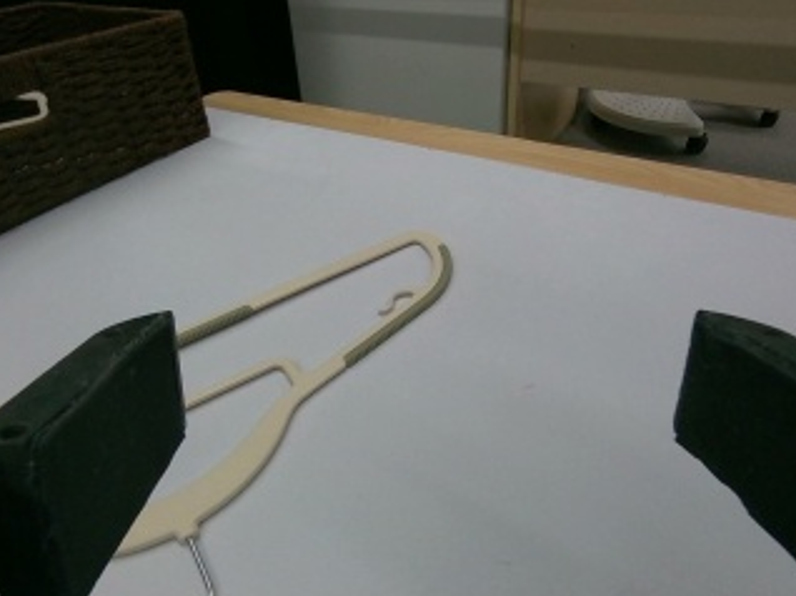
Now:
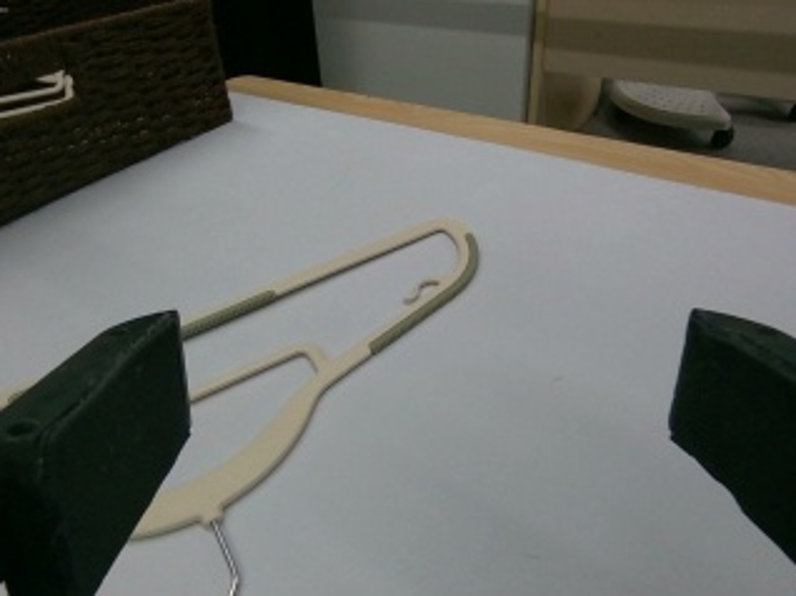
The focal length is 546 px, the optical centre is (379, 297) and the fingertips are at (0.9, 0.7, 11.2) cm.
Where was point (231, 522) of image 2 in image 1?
[207, 537]
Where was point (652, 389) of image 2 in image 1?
[639, 395]
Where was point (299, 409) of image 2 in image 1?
[275, 422]
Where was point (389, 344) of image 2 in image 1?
[364, 356]
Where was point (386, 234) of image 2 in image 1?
[361, 247]
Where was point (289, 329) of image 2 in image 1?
[264, 343]
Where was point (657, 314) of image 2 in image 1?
[634, 321]
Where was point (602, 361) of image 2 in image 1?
[579, 369]
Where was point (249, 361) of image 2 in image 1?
[224, 377]
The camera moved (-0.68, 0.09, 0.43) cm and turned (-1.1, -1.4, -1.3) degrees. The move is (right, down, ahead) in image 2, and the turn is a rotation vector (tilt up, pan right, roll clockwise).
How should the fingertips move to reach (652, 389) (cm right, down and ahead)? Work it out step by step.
Same point in image 1: (639, 395)
Lens distortion: small
Corrected for the turn = (639, 395) rotated by (1.1, 1.4, 1.3) degrees = (652, 391)
Shift in y = 391 − 389 = 2 px, too small to triangulate
Depth ≈ 25.1 cm
Right of the camera = (x − centre x) × depth ÷ focal length = (652 − 379) × 25.1 ÷ 546 = 12.6 cm
Down from the camera = (y − centre y) × depth ÷ focal length = (389 − 297) × 25.1 ÷ 546 = 4.2 cm
Offset = (right, down, depth) − fingertips = (12.6, 4.2, 25.1) − (0.9, 0.7, 11.2) = (11.7, 3.5, 13.9) cm
Would the fingertips close on that exact spot? no
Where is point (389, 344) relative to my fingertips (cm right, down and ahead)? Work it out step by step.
Same point in image 1: (364, 356)
Lens distortion: small
Corrected for the turn = (364, 356) rotated by (1.1, 1.4, 1.3) degrees = (376, 345)
Shift in x = 376 − 389 = -13 px
Pixels from centre = 376 − 379 = -3 px
Depth = (focal length × move right − pixels from centre × move ahead) ÷ shift = (546 × (-0.68) − (-3) × 0.43) ÷ (-13) = (-371.28 − (-1.29)) ÷ (-13) = -369.99 ÷ (-13) = 28.5 cm
Right of the camera = (x − centre x) × depth ÷ focal length = (389 − 379) × 28.5 ÷ 546 = 0.5 cm
Down from the camera = (y − centre y) × depth ÷ focal length = (344 − 297) × 28.5 ÷ 546 = 2.5 cm
Offset = (right, down, depth) − fingertips = (0.5, 2.5, 28.5) − (0.9, 0.7, 11.2) = (-0.4, 1.8, 17.3) cm
Would the fingertips close on that exact spot? no
